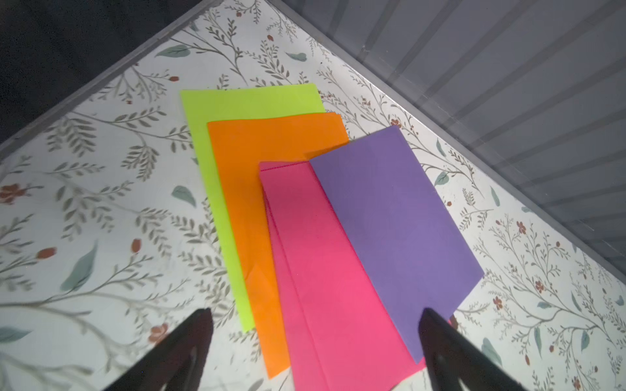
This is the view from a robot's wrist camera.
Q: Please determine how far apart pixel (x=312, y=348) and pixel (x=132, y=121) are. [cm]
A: 24.3
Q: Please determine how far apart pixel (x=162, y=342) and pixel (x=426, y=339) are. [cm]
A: 9.8
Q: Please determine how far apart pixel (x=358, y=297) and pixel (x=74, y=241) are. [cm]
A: 23.1
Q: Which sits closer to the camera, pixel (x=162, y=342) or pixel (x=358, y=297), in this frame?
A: pixel (x=162, y=342)
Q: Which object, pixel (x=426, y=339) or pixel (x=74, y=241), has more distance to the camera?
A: pixel (x=74, y=241)
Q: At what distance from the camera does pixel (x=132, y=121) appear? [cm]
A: 19.5
